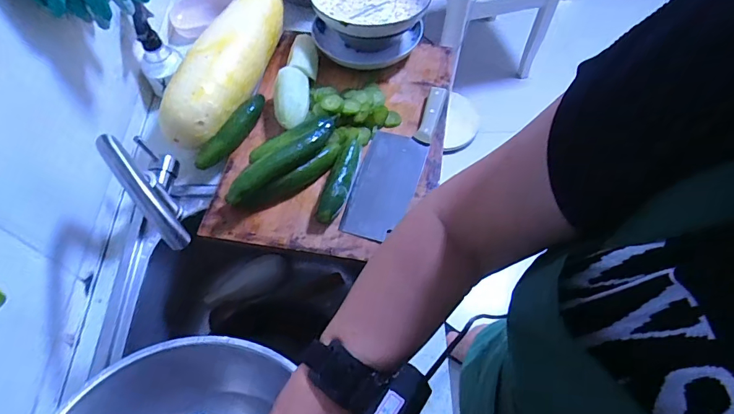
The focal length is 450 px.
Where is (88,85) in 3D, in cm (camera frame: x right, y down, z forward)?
(-38.0, -16.6, 60.9)

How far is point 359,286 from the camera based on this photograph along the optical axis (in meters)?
0.365

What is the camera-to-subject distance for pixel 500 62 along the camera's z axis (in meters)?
1.742

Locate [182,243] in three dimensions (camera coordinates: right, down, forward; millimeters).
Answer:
(-201, 40, 488)

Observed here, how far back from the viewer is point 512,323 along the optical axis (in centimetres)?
32.3

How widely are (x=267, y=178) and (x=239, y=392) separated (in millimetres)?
279

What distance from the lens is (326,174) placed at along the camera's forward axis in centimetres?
66.3

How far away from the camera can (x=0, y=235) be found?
0.457 m

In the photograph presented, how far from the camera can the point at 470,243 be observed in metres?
0.354

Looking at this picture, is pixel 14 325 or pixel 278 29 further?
pixel 278 29

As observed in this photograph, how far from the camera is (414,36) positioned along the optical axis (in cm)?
79.5

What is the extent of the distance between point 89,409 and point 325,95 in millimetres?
515

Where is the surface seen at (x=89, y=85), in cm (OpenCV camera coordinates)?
(-37.9, -16.5, 61.0)

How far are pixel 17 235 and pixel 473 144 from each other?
1.508m

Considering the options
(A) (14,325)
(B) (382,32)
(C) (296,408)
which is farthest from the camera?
(B) (382,32)

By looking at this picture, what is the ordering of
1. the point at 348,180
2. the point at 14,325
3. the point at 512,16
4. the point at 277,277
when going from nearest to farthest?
1. the point at 14,325
2. the point at 348,180
3. the point at 277,277
4. the point at 512,16

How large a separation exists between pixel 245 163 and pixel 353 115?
0.181 meters

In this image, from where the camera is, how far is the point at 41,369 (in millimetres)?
501

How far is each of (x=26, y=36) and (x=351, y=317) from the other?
1.575ft

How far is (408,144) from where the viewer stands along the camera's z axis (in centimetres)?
68.4

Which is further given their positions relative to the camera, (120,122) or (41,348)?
(120,122)

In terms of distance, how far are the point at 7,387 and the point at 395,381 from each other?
16.00 inches

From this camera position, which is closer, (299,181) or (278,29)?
(299,181)
